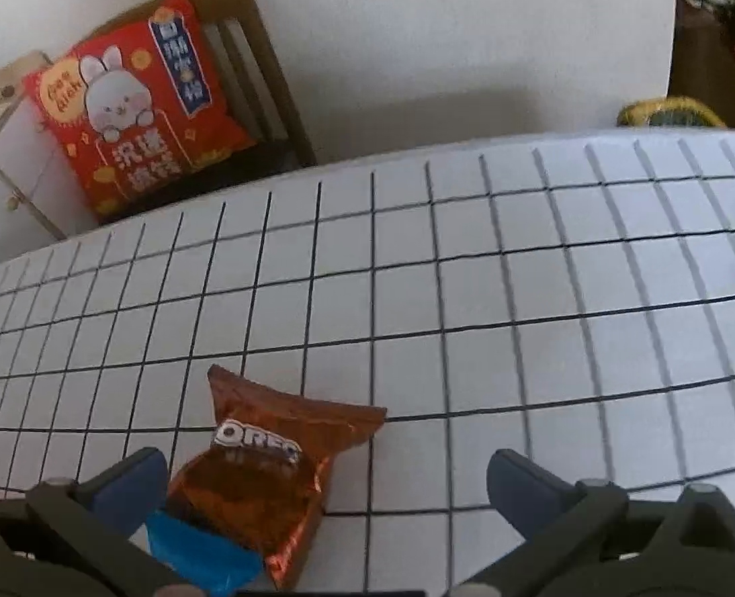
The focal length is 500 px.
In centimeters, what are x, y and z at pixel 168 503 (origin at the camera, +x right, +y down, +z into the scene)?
(-8.6, 8.9, 19.3)

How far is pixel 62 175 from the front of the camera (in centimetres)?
82.3

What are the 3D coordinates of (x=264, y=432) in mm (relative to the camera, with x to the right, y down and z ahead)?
(-42, 55, 198)

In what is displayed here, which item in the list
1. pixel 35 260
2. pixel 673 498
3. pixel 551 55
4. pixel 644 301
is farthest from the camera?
pixel 551 55

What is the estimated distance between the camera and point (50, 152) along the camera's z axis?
79.4 cm

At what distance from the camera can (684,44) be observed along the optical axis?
1.551 metres

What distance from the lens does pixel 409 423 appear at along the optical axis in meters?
0.236

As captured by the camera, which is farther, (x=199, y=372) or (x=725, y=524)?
(x=199, y=372)

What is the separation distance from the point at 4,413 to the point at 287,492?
0.275 metres

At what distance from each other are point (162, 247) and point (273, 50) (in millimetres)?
589

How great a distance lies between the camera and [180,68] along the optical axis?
2.500 ft

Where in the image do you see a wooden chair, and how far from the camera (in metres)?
(267, 81), 0.840 metres

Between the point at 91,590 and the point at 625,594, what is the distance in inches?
2.76

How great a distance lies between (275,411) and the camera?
20.2 cm

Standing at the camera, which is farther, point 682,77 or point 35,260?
point 682,77

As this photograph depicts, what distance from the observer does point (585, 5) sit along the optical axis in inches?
31.09

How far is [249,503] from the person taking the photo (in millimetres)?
188

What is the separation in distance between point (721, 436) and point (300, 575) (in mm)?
211
